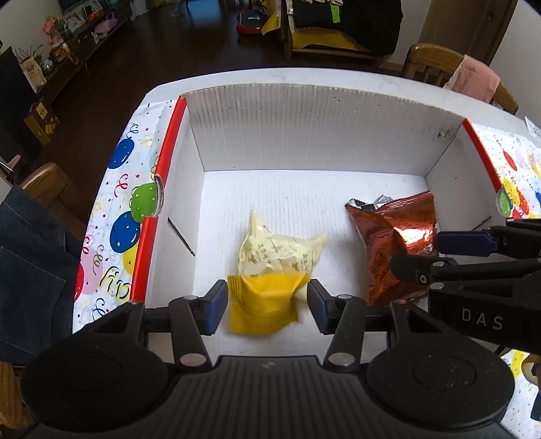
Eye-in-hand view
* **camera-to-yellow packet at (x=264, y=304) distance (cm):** 14.5
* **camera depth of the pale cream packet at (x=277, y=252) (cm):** 18.5
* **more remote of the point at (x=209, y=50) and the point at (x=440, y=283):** point at (x=209, y=50)
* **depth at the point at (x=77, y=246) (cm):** 35.8
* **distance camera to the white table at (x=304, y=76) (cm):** 36.6
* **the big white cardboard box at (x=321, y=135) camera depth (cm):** 23.0
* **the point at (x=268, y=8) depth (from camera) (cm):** 154.5
